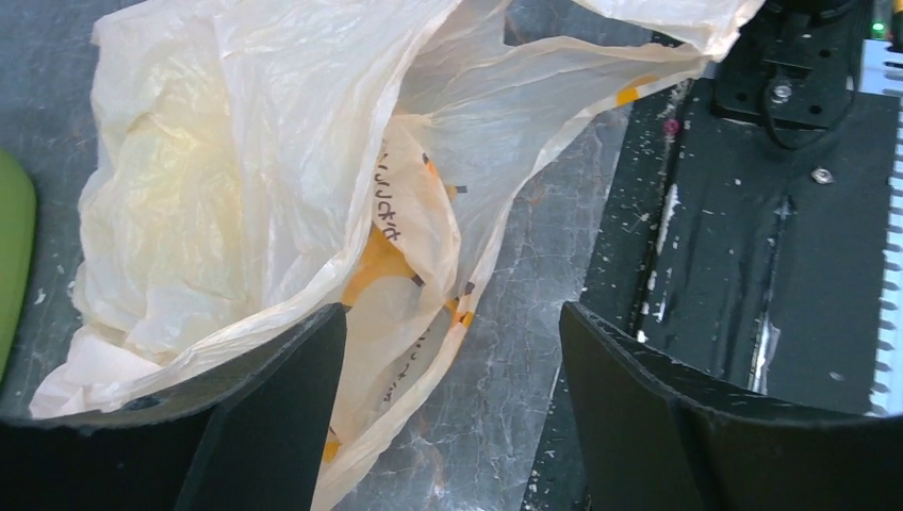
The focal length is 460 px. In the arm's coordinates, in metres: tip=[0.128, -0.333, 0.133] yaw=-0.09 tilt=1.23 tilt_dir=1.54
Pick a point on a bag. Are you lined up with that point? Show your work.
Bag: at (293, 228)
Spot straight below the gripper: (492, 360)
Error right in the picture ~ -0.067 m
Error up in the picture ~ 0.039 m
Picture right, in the arm's axes = (cos(yaw), sin(yaw)) = (cos(-0.09), sin(-0.09)) = (0.996, -0.090)
Picture up, in the arm's axes = (-sin(yaw), cos(yaw)) = (0.090, 0.996)
Move = error right * picture right + error up * picture up = -0.067 * (0.996, -0.090) + 0.039 * (0.090, 0.996) = (-0.063, 0.045) m
New position = tip + move = (0.128, -0.333) + (-0.063, 0.045) = (0.065, -0.288) m
Length of the move = sqrt((-0.063)**2 + 0.045**2) = 0.077 m
Lined up (within 0.02 m)? 0.077 >= 0.02, so no
